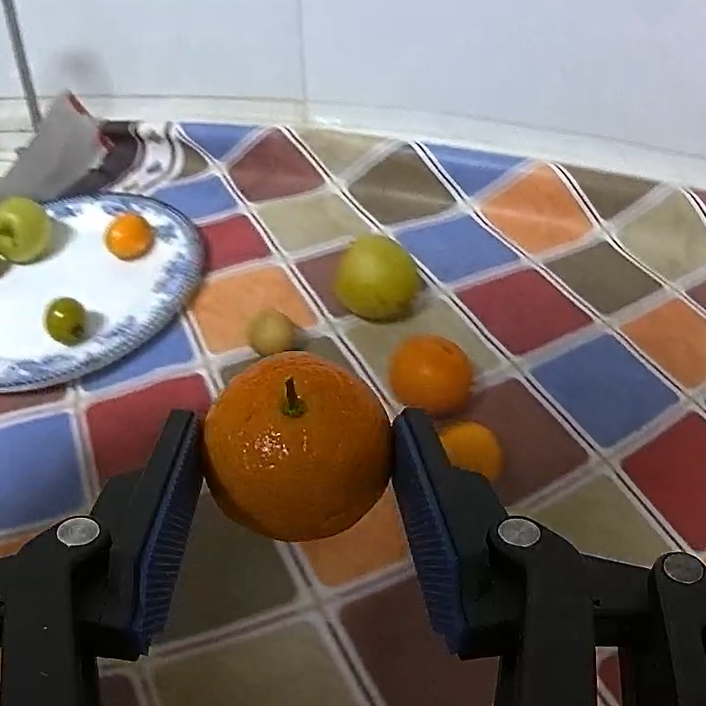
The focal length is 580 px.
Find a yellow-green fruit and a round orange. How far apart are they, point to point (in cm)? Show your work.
Yellow-green fruit: at (379, 280), depth ≈ 31.9 cm
Round orange: at (296, 449), depth ≈ 10.3 cm
Offset across the image ≈ 5.3 cm
Depth offset = 31.9 - 10.3 = 21.6 cm
Distance = √(offset across the image² + depth offset²) = √(5.3² + 21.6²) = 22.2 cm
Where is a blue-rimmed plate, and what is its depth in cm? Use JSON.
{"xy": [130, 302], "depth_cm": 36.0}
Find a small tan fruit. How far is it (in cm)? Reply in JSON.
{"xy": [270, 332], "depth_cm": 31.0}
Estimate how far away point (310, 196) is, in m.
0.47
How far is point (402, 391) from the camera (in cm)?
27.5
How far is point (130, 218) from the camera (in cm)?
40.0
